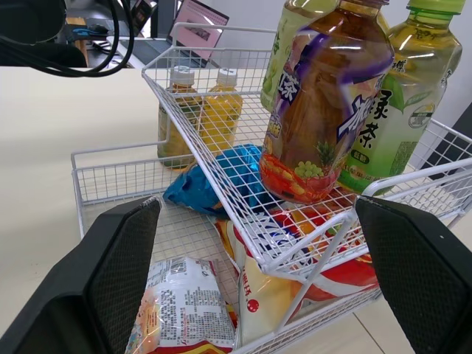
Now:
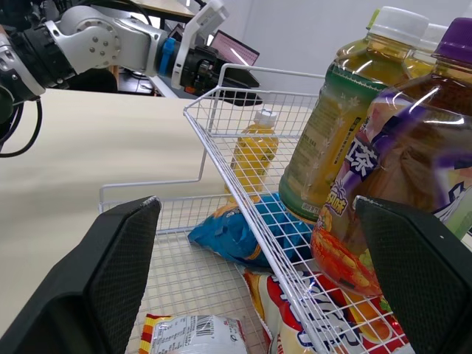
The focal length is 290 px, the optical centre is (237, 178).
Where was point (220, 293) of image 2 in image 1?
[195, 243]
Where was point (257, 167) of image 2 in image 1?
[222, 125]
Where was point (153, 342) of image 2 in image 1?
hidden
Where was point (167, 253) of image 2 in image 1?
hidden
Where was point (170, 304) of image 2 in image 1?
hidden
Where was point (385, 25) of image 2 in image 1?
out of view
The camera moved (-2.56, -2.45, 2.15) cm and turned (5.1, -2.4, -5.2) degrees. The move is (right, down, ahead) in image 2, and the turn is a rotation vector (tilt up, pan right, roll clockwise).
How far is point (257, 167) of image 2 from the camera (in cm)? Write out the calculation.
Match in image 1: (222, 125)
Lens distortion: small
Without the rotation = (222, 125) rotated by (-5.1, 2.4, 5.2) degrees = (238, 151)
Shift in x = 238 - 257 = -19 px
Pixels from centre = 238 - 237 = 1 px
Depth = (focal length * move right - pixels from centre * move ahead) / shift = (290 * (-2.56) - 1 * 2.15) / (-19) = (-742.4 - 2.15) / (-19) = -744.55 / (-19) = 39.2 cm
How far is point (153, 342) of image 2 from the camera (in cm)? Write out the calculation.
Match in image 1: hidden, so can't triangulate
Depth by eye: about 24.8 cm
